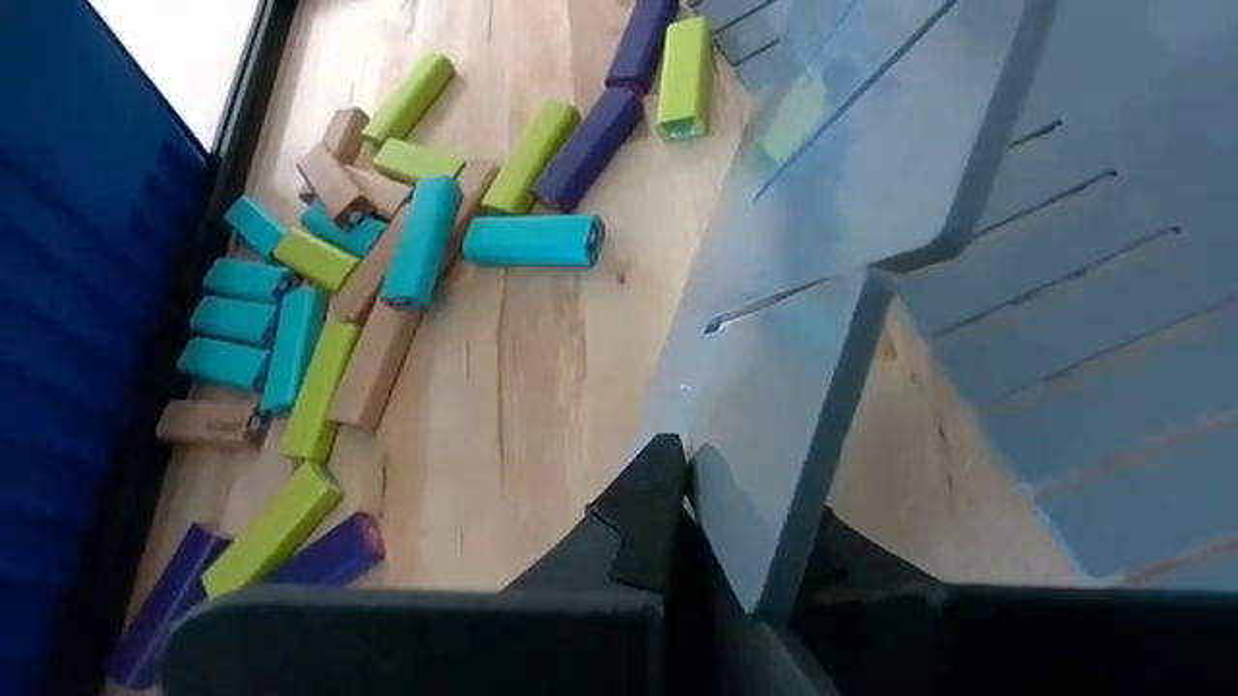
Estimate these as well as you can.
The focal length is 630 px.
The width of the purple block seen at x=573, y=171 is one inch.
Along the camera's viewing axis, the purple block seen at x=573, y=171 is thirteen inches out.
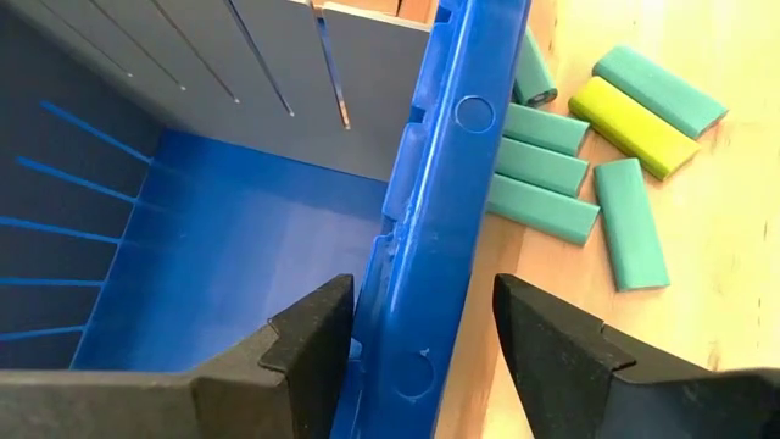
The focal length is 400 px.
The width of the lime-yellow block seen at x=646, y=138 is one inch.
Along the camera's viewing axis, the teal block seen at x=629, y=224 is nine inches out.
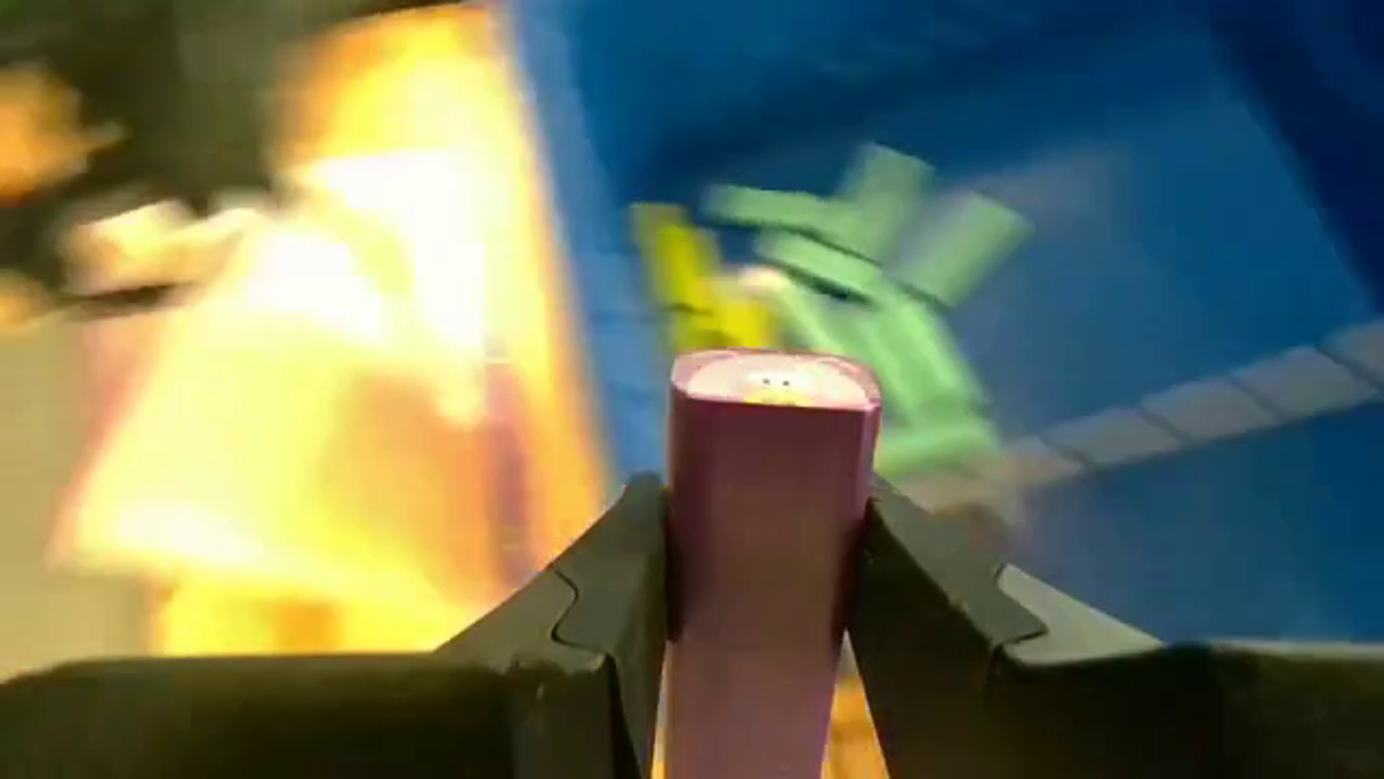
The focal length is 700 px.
The width of the pale green block seen at x=982, y=230 is two inches.
Along the camera's viewing axis, the purple block seen at x=775, y=412 is three inches out.
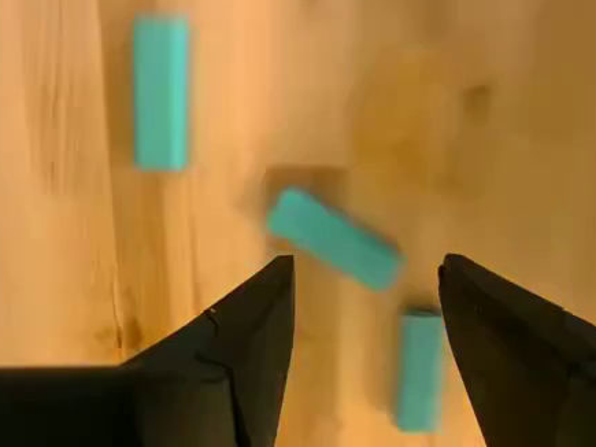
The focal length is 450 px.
Along the camera's viewing axis, the teal block seen at x=306, y=222 is ten inches out.
